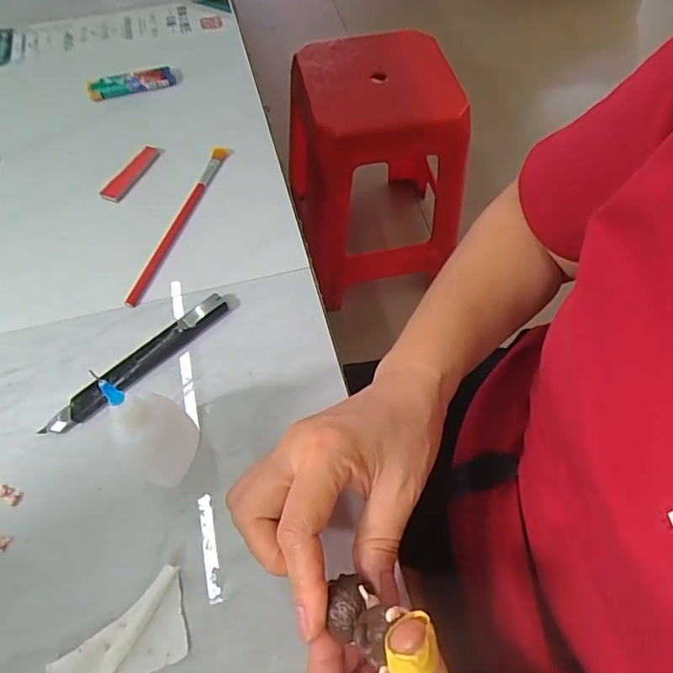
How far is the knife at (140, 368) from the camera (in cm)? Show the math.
Edge pixels: (43, 434), (226, 297)
Physical size across the view: about 15.2 cm
Size in the image = sqrt((226 - 43)^2 + (434 - 297)^2) = 229 px
Focal length: about 500 px
Depth = focal length * physical size / size in the image = 500 * 15.2 / 229 = 33.2 cm
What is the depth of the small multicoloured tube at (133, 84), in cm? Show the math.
Edge pixels: (87, 92), (180, 74)
Physical size across the view: about 9.0 cm
Size in the image = sqrt((180 - 87)^2 + (92 - 74)^2) = 95 px
Depth = focal length * physical size / size in the image = 500 * 9.0 / 95 = 47.4 cm
